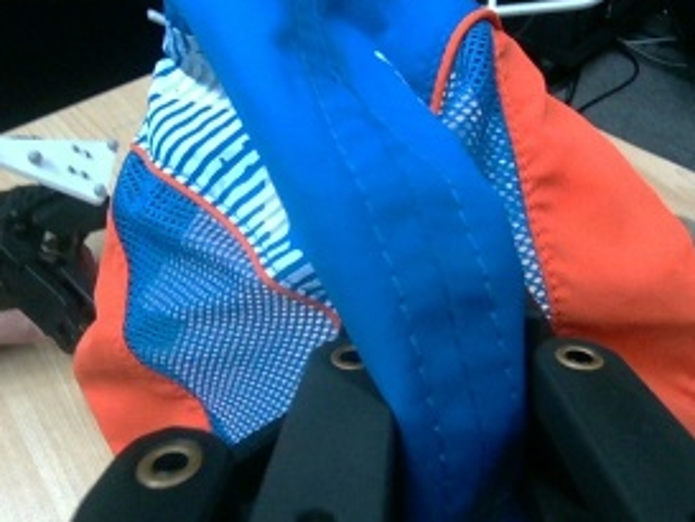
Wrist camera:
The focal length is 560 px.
> Is the point at (558, 434) or the point at (199, 390) the nearer one?
the point at (558, 434)
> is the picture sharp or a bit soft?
a bit soft and grainy
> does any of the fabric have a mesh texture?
yes, there are blue mesh panels on it.
> Depth of the point located at (400, 225) from the viewer? Round it. Write numbers in words.
three inches
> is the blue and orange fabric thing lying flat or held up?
it's held up and draping down, not lying flat.
